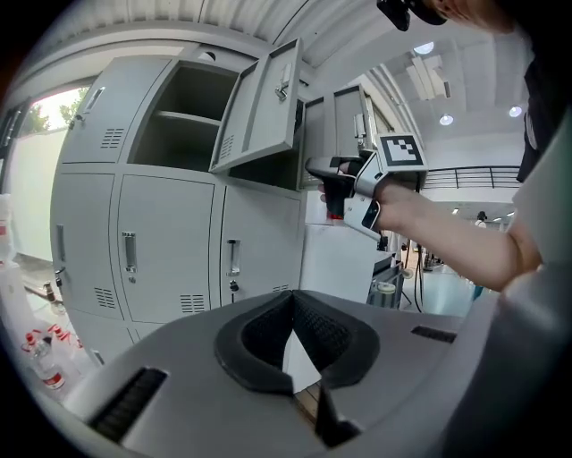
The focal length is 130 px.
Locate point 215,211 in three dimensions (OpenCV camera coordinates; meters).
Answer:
(-0.200, -0.041, 0.347)

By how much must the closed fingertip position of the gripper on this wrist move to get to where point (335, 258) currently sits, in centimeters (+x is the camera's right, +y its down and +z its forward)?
(19.1, 8.3, 42.8)

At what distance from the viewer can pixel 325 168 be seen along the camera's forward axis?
20.6 centimetres

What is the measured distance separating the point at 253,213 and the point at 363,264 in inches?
24.92

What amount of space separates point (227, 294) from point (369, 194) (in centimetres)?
44.1

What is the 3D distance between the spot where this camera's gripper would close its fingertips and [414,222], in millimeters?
182

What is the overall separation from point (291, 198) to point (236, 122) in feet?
0.969

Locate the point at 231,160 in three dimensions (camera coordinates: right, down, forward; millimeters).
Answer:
(-123, -145, 267)

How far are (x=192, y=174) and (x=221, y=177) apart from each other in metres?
0.079

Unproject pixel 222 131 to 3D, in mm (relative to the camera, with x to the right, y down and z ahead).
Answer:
(-197, -286, 331)

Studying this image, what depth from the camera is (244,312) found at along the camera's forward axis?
71 millimetres

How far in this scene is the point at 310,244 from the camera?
1.667 feet

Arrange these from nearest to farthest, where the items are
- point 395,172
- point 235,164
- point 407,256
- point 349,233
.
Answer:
point 395,172, point 235,164, point 349,233, point 407,256

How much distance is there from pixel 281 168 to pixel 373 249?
0.687 m

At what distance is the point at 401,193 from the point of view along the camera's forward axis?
0.500 feet

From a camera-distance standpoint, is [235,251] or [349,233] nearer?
[235,251]

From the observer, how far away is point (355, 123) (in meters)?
0.358

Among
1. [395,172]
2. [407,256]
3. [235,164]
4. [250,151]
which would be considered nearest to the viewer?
[395,172]

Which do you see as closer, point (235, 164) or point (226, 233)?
point (235, 164)

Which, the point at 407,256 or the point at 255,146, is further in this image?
the point at 407,256

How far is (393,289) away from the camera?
0.746 metres

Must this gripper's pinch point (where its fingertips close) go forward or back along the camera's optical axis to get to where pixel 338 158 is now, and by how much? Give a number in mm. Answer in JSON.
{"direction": "forward", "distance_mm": 82}

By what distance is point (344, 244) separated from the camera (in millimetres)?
562

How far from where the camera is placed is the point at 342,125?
38.7 centimetres

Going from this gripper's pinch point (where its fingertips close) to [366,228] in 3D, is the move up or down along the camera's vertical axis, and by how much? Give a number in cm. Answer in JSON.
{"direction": "up", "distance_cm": 5.0}

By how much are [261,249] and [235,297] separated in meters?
0.176

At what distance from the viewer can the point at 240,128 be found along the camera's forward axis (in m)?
0.273
